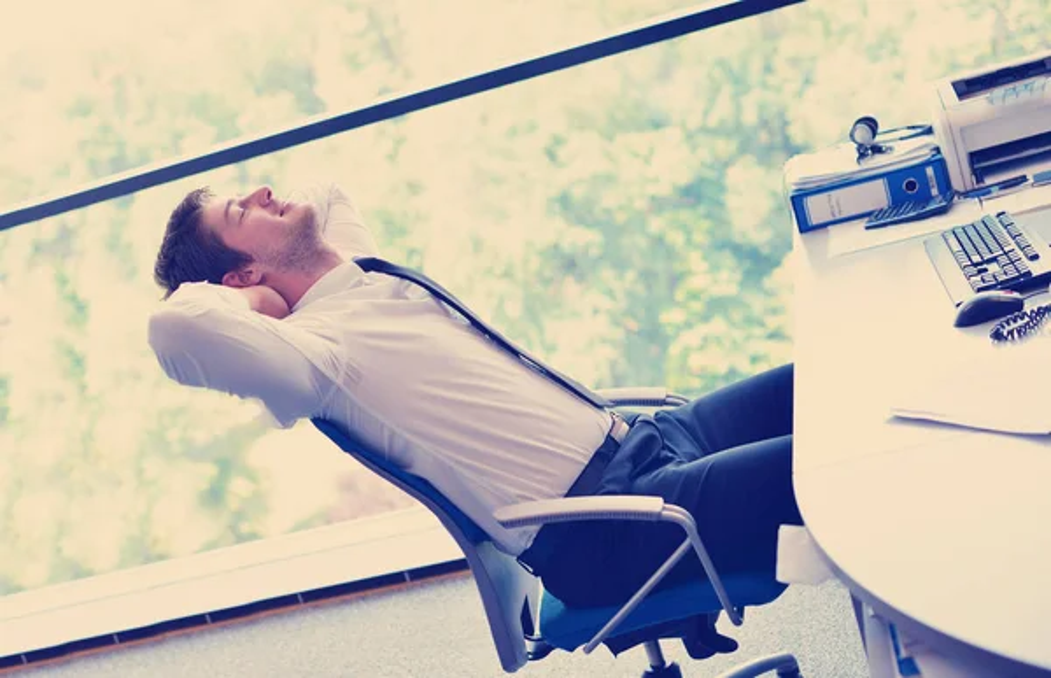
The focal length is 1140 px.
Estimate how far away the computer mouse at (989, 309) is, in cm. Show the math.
Edge pixels: (954, 318), (1024, 298)
Real size ≈ 10.0 cm
Apparent size = √((1024 − 954)² + (318 − 298)²) = 73 px
Depth = focal length × real size / apparent size = 1140 × 10.0 / 73 = 156.2 cm
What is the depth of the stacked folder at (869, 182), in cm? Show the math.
Edge pixels: (790, 206), (946, 165)
Real size ≈ 32.6 cm
Apparent size = √((946 − 790)² + (206 − 165)²) = 161 px
Depth = focal length × real size / apparent size = 1140 × 32.6 / 161 = 230.8 cm
